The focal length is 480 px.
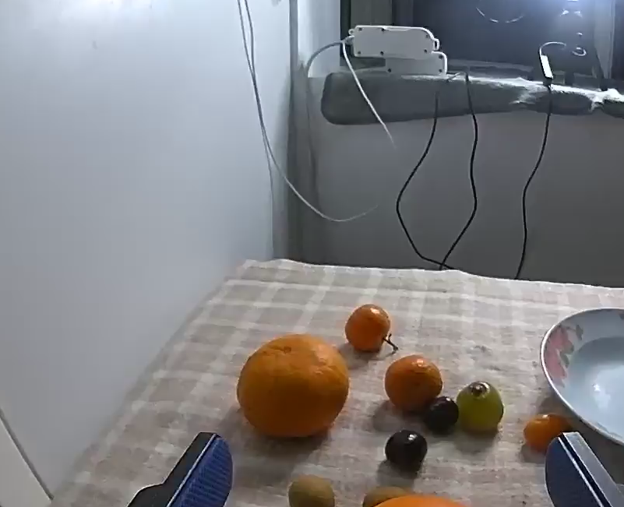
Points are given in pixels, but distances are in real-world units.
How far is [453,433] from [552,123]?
539mm

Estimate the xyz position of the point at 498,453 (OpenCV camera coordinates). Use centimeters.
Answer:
(11.5, 12.6, 26.7)

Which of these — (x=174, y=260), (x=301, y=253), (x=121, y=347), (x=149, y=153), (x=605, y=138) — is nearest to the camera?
(x=121, y=347)

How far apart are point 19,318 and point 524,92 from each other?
2.230ft

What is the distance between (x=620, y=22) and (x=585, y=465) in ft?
5.035

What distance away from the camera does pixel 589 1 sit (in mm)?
1120

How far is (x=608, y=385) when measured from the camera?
0.986 feet

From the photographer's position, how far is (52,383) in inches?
11.56

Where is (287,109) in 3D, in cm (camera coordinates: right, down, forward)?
(-4.3, -22.4, 72.6)

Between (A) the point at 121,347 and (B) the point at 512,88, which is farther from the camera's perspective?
(B) the point at 512,88

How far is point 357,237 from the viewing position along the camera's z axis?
0.795 meters

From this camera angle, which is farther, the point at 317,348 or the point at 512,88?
the point at 512,88

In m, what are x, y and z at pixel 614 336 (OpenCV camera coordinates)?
(0.249, 0.064, 0.336)

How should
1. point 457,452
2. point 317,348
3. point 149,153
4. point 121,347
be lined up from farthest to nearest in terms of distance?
point 149,153, point 121,347, point 317,348, point 457,452

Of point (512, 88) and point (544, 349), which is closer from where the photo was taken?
point (544, 349)

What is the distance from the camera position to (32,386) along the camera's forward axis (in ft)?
0.899

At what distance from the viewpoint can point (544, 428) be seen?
26.0 centimetres

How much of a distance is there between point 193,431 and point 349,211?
53.3 centimetres

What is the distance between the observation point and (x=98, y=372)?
344 mm

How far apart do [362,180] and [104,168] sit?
1.566 ft

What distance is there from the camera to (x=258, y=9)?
58.1 cm

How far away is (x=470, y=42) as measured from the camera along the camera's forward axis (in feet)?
4.405

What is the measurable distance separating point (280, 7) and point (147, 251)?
0.445 m
